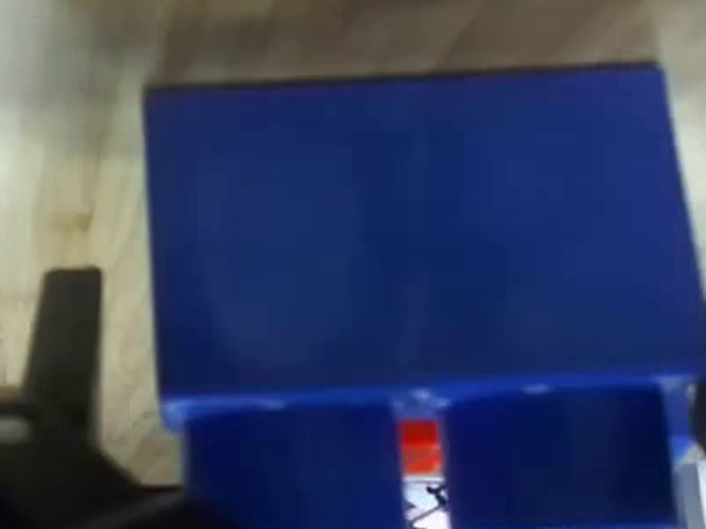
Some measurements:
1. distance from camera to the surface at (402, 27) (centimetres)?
13.1 cm
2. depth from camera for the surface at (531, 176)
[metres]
0.149 m
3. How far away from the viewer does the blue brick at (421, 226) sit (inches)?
5.8 in
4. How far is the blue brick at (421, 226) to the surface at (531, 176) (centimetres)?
1.4 cm
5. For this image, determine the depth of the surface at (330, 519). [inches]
5.6 in
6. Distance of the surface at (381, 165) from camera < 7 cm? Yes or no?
No
